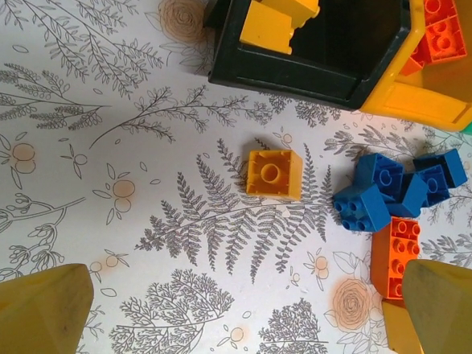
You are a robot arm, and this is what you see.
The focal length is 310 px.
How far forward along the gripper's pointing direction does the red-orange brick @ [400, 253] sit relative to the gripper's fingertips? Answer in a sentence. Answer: Measured along the approach axis, the fingertips are short of the red-orange brick @ [400, 253] by 12.3 centimetres.
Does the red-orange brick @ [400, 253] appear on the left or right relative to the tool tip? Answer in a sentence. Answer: Aligning the TCP with the red-orange brick @ [400, 253] requires a shift to the right.
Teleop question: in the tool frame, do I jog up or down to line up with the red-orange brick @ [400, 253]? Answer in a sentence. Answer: In the gripper frame, the vertical direction toward the red-orange brick @ [400, 253] is down.
